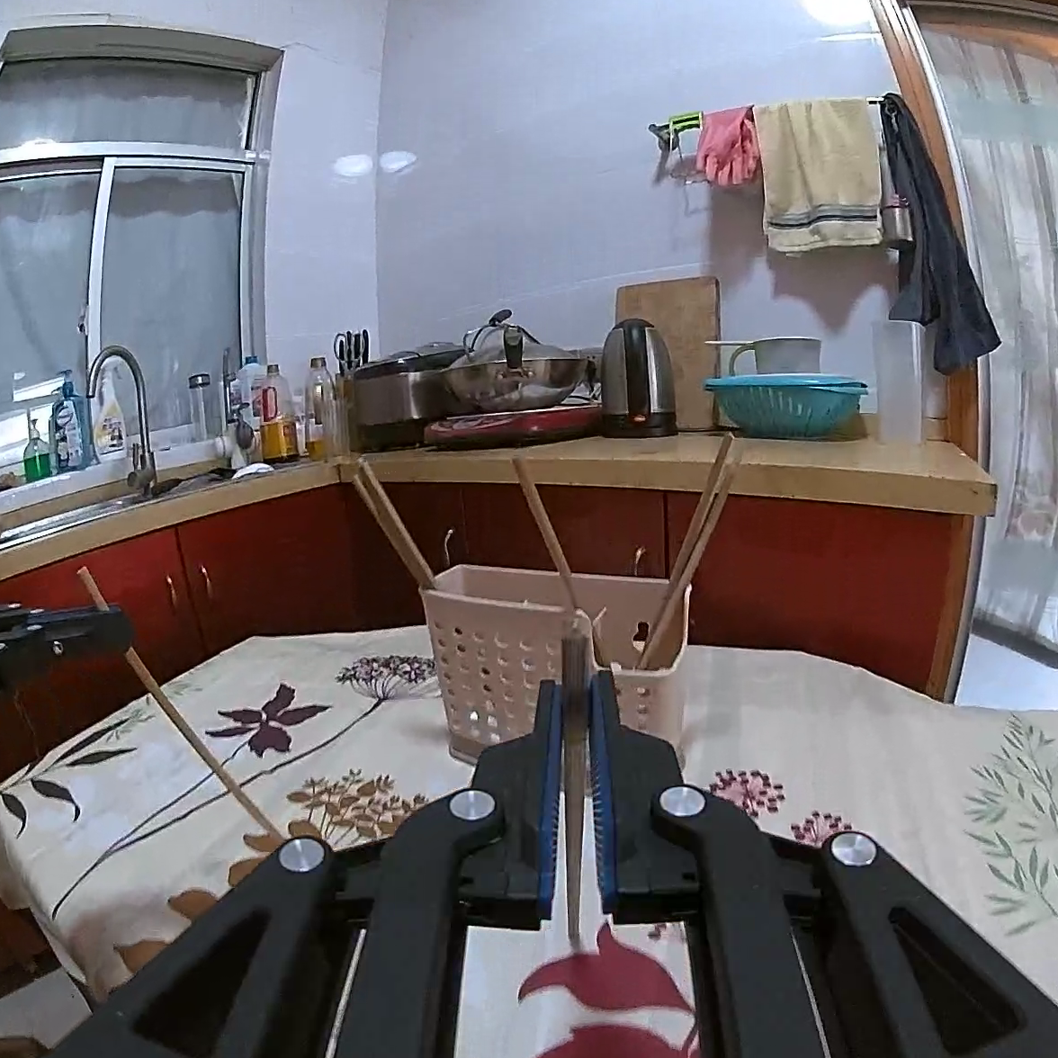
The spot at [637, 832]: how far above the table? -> 20.2 centimeters
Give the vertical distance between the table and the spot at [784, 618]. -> 0.0 centimeters
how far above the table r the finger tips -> 19.2 centimeters
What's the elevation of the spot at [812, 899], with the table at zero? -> 19.9 centimeters
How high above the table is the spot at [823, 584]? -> 4.9 centimeters
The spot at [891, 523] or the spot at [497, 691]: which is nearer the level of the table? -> the spot at [497, 691]
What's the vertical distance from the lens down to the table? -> 26.3 centimeters
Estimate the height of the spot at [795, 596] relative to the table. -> 3.1 centimeters
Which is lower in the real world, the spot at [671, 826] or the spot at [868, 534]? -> the spot at [868, 534]
